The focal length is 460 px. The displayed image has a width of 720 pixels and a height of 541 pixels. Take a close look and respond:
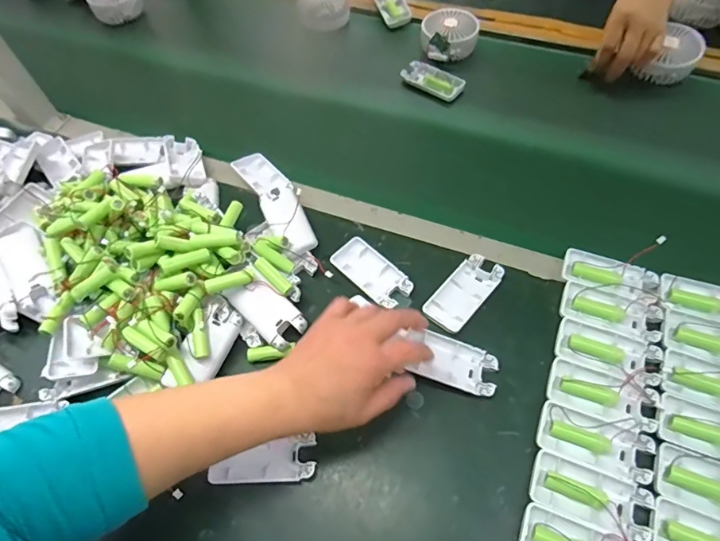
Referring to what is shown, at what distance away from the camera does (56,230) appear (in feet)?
1.73

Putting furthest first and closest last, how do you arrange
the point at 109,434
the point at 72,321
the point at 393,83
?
the point at 393,83 > the point at 72,321 > the point at 109,434

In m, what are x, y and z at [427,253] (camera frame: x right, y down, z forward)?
(0.080, -0.020, 0.542)

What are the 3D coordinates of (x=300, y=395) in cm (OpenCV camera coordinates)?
(-4.5, 9.5, 35.0)

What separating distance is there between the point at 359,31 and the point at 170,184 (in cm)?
43.1

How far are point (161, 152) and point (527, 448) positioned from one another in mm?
577

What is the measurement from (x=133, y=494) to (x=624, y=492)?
15.62 inches

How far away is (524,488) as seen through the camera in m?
0.41

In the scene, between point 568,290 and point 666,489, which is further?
point 568,290

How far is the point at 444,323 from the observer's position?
0.49 meters

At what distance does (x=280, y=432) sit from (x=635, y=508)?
0.31 metres

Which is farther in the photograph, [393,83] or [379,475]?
[393,83]

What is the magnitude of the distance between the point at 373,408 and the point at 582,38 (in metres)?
0.69

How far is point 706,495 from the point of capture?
0.39 metres

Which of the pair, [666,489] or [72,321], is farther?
[72,321]

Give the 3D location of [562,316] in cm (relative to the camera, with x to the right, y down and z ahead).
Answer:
(21.0, 4.7, 48.0)

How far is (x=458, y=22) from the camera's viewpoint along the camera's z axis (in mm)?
720

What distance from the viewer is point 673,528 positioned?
0.38 m

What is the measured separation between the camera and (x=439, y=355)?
1.507ft

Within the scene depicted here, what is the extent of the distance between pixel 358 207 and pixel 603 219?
30.9 cm

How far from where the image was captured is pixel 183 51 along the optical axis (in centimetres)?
89.8

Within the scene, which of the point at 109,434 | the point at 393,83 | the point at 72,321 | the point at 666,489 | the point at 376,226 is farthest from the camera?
the point at 393,83

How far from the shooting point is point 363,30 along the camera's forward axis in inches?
31.09
